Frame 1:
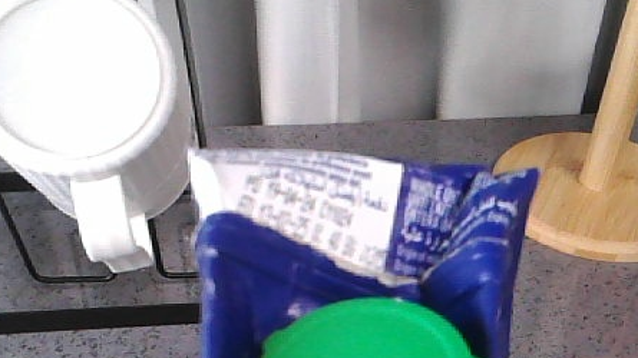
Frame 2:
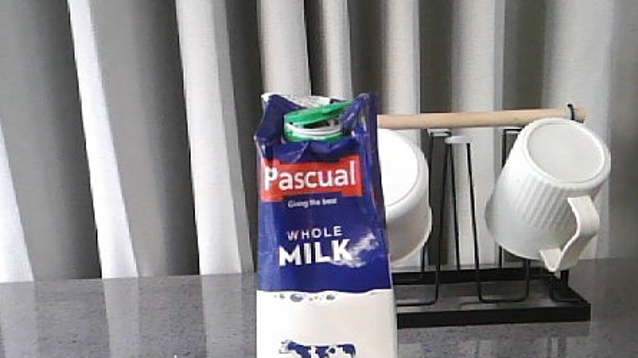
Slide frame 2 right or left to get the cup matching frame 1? left
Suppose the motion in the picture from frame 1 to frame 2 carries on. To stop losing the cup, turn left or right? right
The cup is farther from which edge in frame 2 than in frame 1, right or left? left
